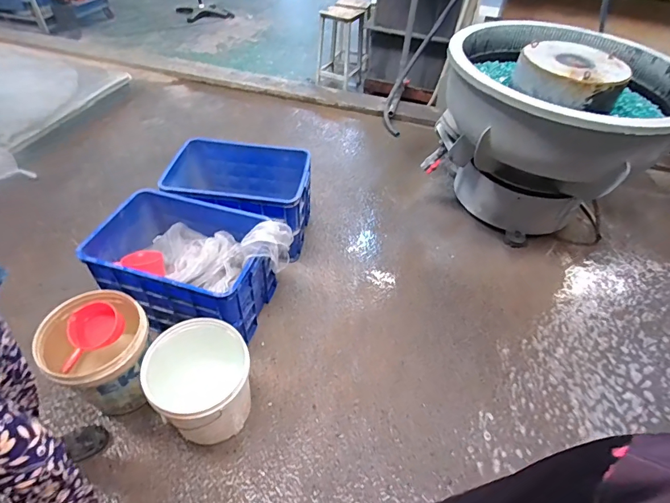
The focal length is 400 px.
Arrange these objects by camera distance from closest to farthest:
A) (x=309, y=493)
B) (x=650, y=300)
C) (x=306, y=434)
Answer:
(x=309, y=493) < (x=306, y=434) < (x=650, y=300)

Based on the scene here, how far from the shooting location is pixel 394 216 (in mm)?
2193

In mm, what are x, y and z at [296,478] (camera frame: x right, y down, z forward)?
(-126, 736, 1294)

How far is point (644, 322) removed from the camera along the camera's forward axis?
6.001 feet

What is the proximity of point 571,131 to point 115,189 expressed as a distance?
234.9 centimetres

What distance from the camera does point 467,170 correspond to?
2016 millimetres

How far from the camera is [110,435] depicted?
136.1 centimetres

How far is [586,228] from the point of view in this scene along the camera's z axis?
219.3cm

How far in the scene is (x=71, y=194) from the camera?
2072 mm

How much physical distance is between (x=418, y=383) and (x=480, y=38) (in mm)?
1784

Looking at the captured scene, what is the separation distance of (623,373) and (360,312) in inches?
43.41

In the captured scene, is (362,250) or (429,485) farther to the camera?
(362,250)

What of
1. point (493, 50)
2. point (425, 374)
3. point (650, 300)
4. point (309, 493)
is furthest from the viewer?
point (493, 50)

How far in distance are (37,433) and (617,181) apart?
2143mm

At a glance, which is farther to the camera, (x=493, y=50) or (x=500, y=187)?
(x=493, y=50)

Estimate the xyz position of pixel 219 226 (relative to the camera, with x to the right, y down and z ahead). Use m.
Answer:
(-0.489, -0.107, 1.692)

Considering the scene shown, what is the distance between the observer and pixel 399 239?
2.068 m

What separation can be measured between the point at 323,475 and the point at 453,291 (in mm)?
977

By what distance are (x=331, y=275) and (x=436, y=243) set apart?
568mm

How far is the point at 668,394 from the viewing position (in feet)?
5.206

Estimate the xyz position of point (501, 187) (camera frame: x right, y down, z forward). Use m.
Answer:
(0.825, -0.317, 1.976)

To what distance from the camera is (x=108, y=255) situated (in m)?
1.579

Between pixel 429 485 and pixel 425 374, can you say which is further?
pixel 425 374
